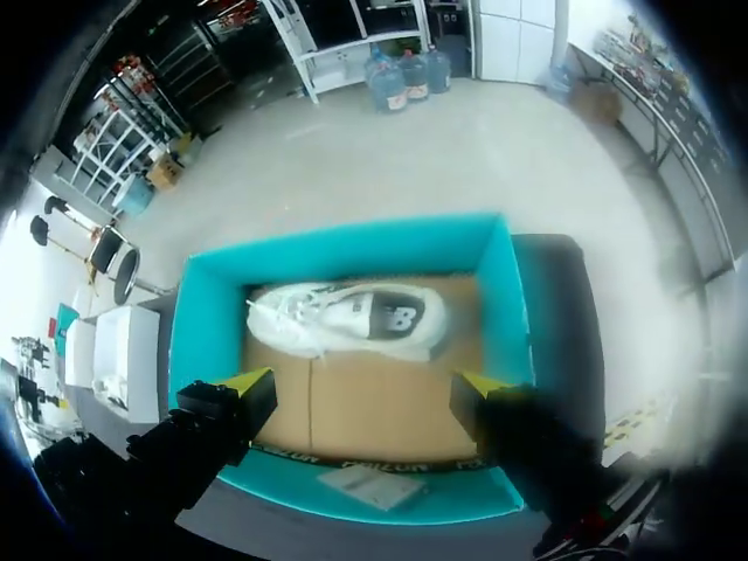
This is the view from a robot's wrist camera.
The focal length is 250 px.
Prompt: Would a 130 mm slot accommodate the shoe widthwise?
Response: Yes.

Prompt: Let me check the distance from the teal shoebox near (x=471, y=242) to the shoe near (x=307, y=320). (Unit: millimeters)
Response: The distance is about 207 mm.

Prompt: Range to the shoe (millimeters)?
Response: Roughly 281 mm.

